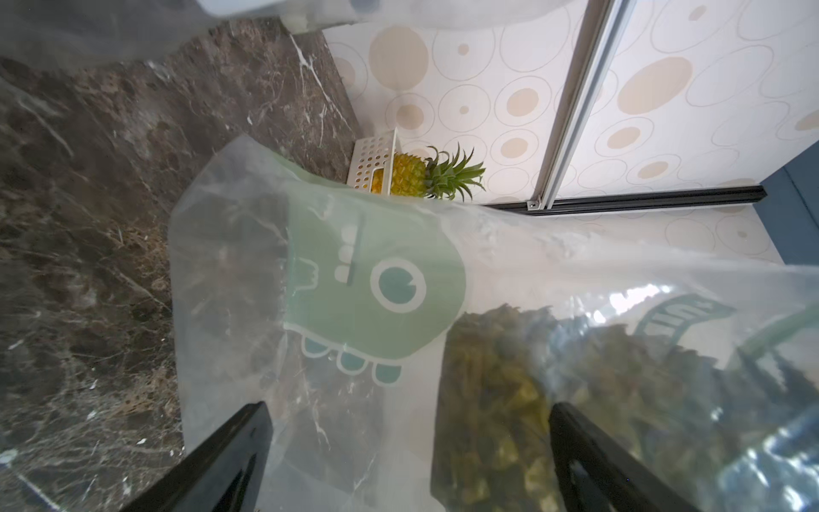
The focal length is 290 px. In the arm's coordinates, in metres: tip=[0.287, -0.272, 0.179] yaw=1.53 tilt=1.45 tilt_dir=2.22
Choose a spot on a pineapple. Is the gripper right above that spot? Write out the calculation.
Pineapple: at (436, 178)
Spot straight below the gripper: (15, 398)
Offset right in the picture ≈ 0.351 m
Offset up in the picture ≈ 0.254 m
Picture right, in the arm's axes = (cos(yaw), sin(yaw)) = (cos(1.53), sin(1.53)) = (0.041, 0.999)
Picture up, in the arm's axes = (-sin(yaw), cos(yaw)) = (-0.999, 0.041)
Move = offset right · picture right + offset up · picture up = 0.351 · (0.041, 0.999) + 0.254 · (-0.999, 0.041) = (-0.239, 0.361) m
New position = tip + move = (0.287, -0.272) + (-0.239, 0.361) = (0.048, 0.089) m
Length of the move = √((-0.239)² + 0.361²) = 0.433 m
Lined up (within 0.02 m)? 0.433 ≥ 0.02, so no
